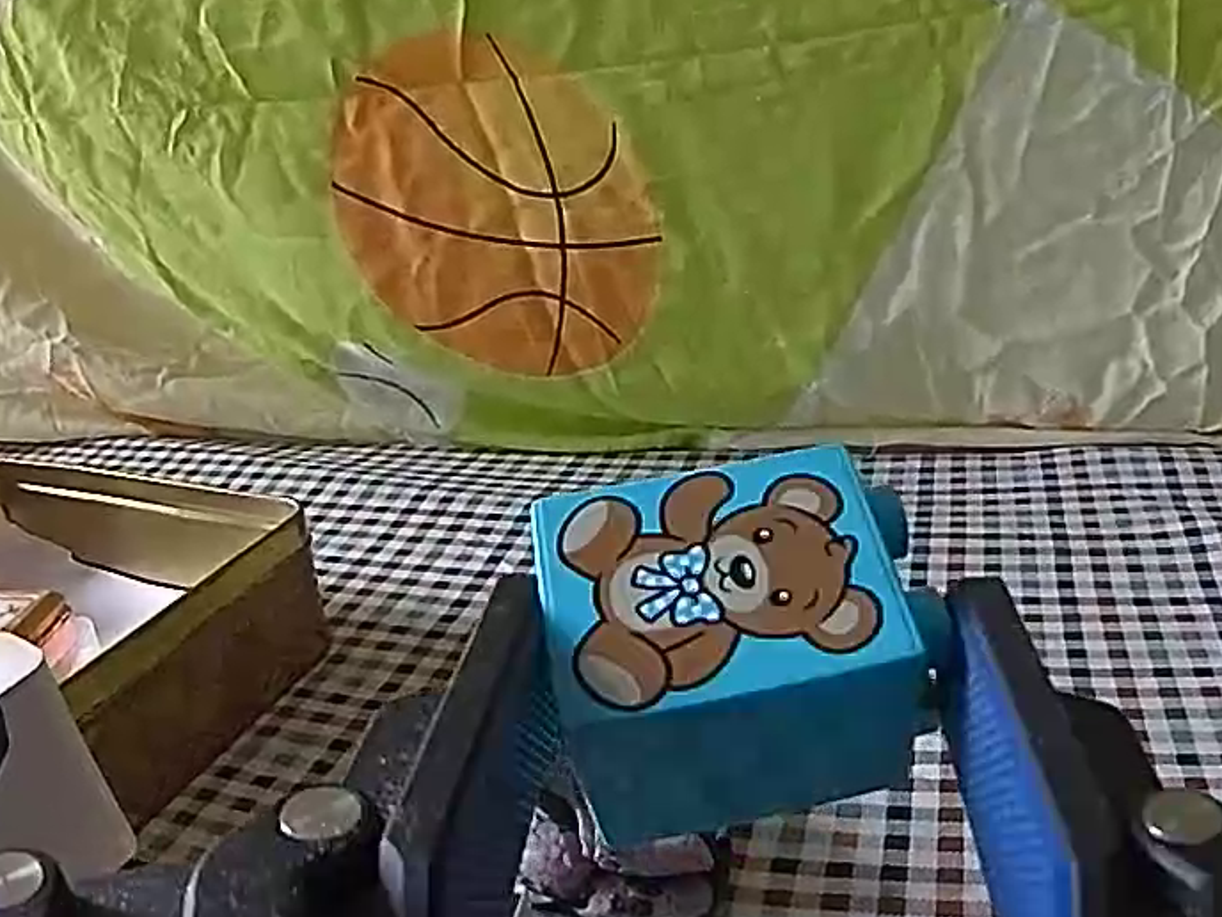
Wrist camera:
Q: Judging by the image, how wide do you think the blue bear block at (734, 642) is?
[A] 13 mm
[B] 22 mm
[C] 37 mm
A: [C]
